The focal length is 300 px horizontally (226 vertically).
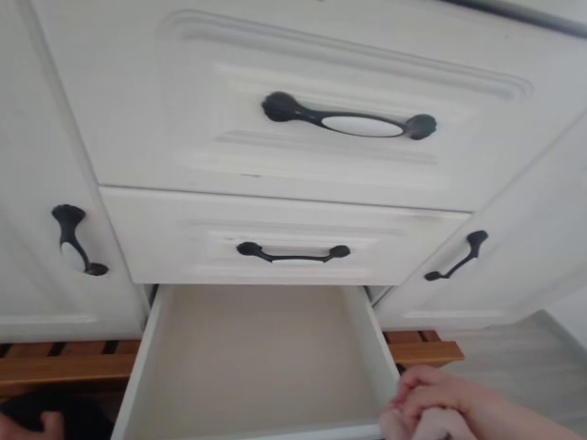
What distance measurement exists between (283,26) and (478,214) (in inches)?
12.54

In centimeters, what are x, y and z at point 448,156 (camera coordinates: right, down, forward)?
(14.5, -7.8, 27.6)

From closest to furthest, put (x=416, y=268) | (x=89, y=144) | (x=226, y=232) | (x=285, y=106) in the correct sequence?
1. (x=285, y=106)
2. (x=89, y=144)
3. (x=226, y=232)
4. (x=416, y=268)

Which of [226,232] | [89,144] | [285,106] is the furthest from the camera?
[226,232]

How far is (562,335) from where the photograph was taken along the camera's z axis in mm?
1230

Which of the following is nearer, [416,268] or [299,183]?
[299,183]

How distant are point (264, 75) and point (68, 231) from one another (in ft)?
0.83

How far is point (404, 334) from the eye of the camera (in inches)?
28.06

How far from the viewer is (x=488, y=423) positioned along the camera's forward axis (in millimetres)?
248

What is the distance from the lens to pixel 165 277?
395 mm

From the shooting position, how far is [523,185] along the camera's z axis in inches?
12.64

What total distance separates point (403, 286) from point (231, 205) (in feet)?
1.13

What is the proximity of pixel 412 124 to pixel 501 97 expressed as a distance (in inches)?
3.01

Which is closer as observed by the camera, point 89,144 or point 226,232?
point 89,144

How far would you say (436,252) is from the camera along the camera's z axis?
1.340ft

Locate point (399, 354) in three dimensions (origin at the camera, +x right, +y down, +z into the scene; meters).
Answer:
(0.240, 0.403, 0.643)

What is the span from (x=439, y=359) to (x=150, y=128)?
0.80 metres

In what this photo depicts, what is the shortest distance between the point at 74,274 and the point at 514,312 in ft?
2.86

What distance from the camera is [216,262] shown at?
375 mm

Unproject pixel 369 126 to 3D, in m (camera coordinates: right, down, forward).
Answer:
(0.054, -0.087, 0.211)

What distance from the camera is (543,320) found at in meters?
1.24

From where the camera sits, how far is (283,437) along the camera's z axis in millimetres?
293

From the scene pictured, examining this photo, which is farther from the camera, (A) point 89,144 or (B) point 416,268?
(B) point 416,268
